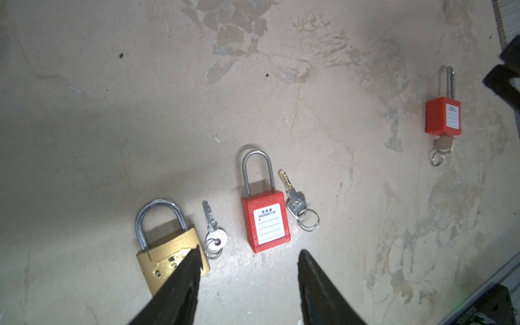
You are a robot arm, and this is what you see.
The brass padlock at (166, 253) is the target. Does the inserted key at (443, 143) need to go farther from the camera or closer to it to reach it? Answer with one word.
Closer

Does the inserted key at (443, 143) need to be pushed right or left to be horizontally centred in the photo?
Left

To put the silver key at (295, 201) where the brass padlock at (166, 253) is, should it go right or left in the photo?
Left

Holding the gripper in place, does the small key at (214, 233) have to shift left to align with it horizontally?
No

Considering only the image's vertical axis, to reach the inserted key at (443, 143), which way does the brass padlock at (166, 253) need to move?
Up

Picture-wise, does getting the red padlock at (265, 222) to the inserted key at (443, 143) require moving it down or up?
Up

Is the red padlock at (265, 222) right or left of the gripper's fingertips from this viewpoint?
Right

